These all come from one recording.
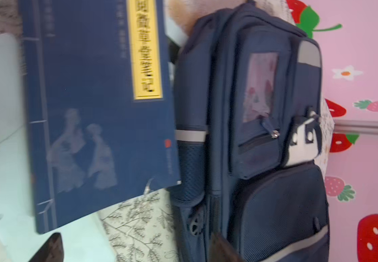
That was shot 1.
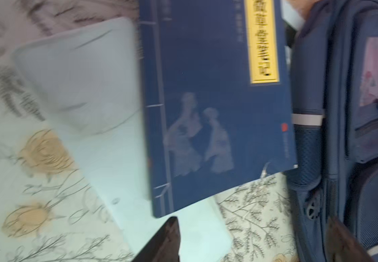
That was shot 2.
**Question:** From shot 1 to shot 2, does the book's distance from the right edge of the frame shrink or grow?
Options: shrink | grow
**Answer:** shrink

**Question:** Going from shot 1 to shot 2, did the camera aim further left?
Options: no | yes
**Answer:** yes

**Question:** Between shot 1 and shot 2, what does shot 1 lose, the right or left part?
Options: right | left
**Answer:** left

